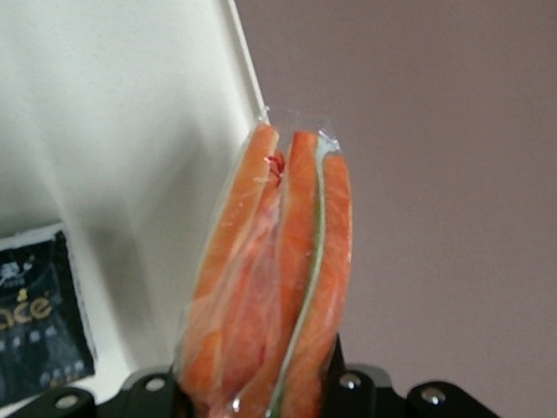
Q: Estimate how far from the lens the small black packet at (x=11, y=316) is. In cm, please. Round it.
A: Its depth is about 22 cm.
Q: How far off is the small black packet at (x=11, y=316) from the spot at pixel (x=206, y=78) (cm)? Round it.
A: roughly 15 cm
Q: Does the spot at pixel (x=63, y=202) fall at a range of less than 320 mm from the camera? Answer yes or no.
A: yes
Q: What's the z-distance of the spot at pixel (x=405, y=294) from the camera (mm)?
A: 325 mm or so.
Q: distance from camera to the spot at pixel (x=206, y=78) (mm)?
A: Somewhere near 270 mm.
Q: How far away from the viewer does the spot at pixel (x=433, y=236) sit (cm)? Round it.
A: The spot at pixel (x=433, y=236) sits about 33 cm away.
